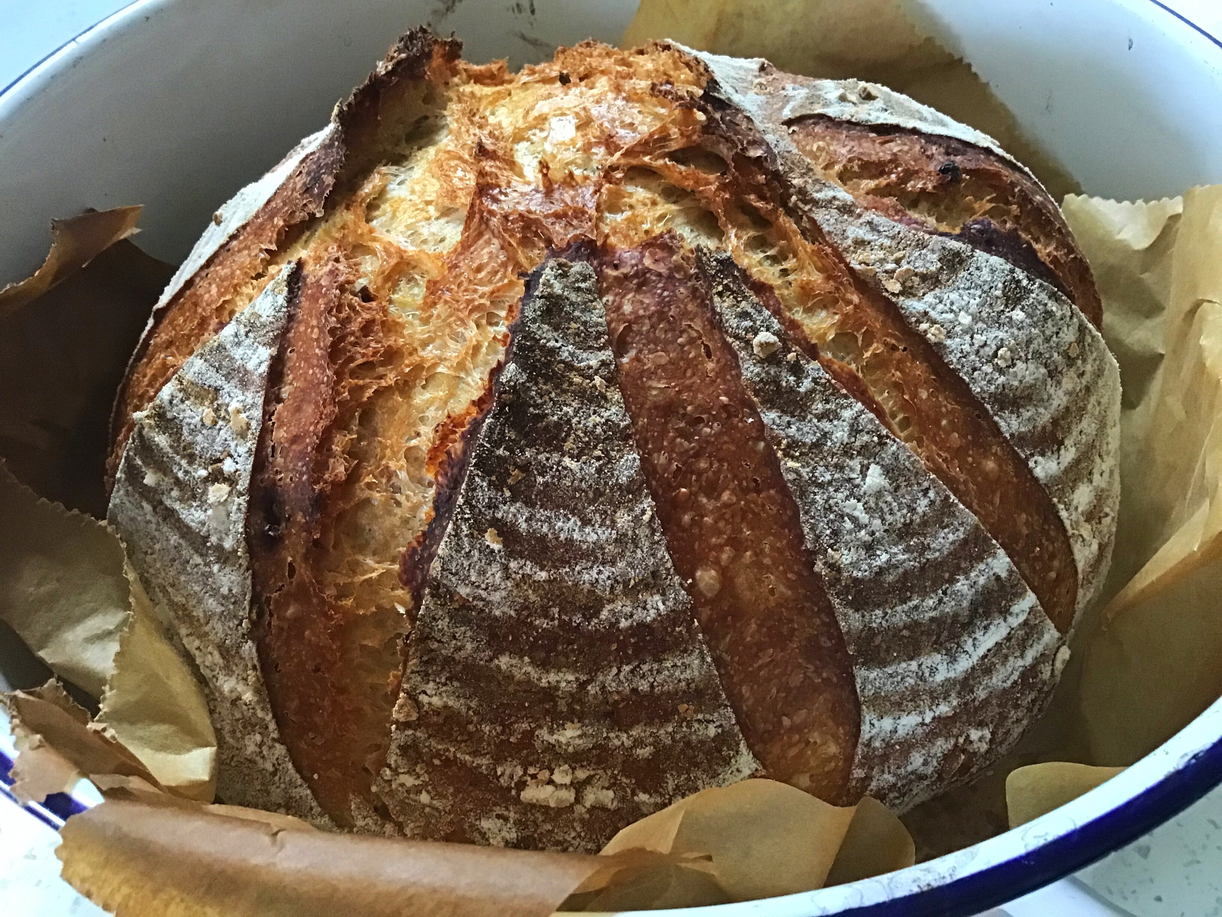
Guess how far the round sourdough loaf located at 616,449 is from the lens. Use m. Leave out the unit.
0.315
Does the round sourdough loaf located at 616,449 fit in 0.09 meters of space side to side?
no
